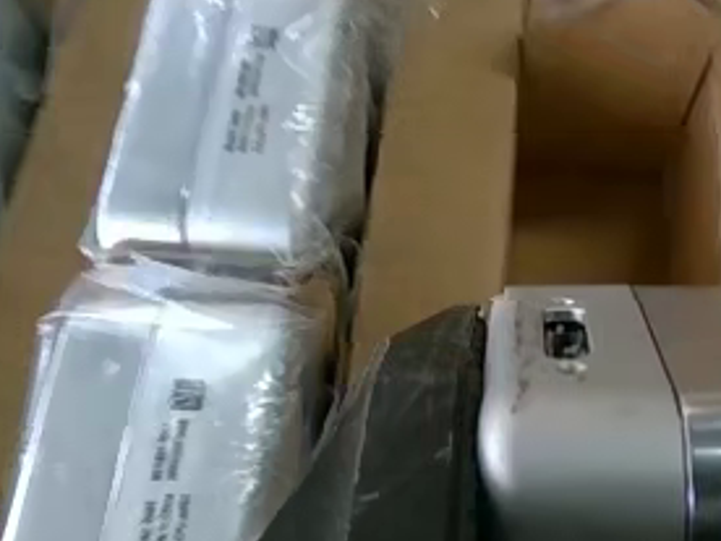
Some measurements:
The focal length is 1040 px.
I need to know which of the point at [662, 226] and the point at [356, 437] is farther from the camera.
1: the point at [662, 226] 2: the point at [356, 437]
=> 1
distance camera the point at [207, 108]
1: 123 millimeters 2: 27 millimeters 3: 13 millimeters 4: 58 millimeters
=> 1
i need the depth for the point at [27, 189]
1: 71 millimeters 2: 257 millimeters 3: 37 millimeters 4: 135 millimeters
=> 4
From the camera's point of view, is the point at [207, 45] more than 60 millimeters away?
1: No 2: Yes
=> 2
Camera distance of the point at [124, 210]?
1: 235 millimeters 2: 117 millimeters 3: 29 millimeters 4: 59 millimeters
=> 2
Estimate depth: the point at [497, 111].
1: 249 millimeters 2: 876 millimeters 3: 133 millimeters 4: 467 millimeters
=> 3
